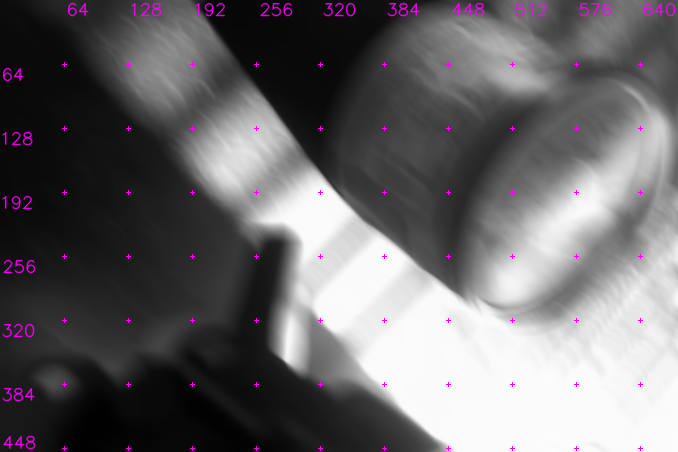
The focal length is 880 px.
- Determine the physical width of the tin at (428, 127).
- Probably around 104 mm.
